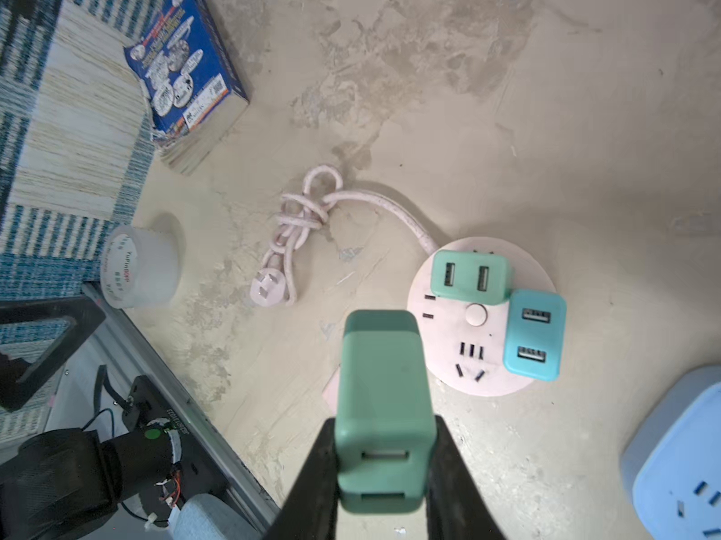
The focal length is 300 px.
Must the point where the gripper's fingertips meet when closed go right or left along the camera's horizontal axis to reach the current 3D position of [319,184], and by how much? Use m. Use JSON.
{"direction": "left", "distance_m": 0.046}

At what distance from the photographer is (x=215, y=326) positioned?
1.230 ft

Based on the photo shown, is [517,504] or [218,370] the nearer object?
[517,504]

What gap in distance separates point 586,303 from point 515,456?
0.372 feet

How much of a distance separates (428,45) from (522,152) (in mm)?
124

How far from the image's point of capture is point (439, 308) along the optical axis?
0.702ft

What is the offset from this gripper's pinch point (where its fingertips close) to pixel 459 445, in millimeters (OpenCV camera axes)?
(71, 77, 136)

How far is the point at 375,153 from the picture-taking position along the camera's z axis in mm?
278

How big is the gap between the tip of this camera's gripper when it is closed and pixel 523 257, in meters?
0.148

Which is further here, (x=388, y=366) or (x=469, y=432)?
(x=469, y=432)

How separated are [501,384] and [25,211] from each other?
62.5 centimetres

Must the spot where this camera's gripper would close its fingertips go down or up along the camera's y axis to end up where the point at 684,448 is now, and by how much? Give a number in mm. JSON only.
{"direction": "down", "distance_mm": 37}

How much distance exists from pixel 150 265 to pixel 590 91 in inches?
18.55

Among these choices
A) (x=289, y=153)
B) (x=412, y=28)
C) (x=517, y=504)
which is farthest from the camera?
(x=289, y=153)

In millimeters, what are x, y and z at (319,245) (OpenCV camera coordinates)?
(-40, -22, 306)

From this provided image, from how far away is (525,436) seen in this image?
209 millimetres

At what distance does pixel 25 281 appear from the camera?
19.29 inches

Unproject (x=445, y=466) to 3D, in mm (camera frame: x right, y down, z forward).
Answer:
(20, 43, 70)

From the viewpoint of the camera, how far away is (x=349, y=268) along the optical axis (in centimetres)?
28.8

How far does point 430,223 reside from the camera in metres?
0.250

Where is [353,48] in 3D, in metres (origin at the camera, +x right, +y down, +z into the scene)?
(-0.005, -0.203, 0.296)

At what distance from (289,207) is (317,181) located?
1.50 inches

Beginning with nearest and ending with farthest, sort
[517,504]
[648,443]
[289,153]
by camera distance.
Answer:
[648,443]
[517,504]
[289,153]

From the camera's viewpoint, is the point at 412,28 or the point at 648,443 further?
the point at 412,28

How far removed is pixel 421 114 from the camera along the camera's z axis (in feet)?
0.846

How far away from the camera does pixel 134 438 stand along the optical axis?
0.361 metres

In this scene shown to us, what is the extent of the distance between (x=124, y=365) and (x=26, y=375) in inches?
13.05
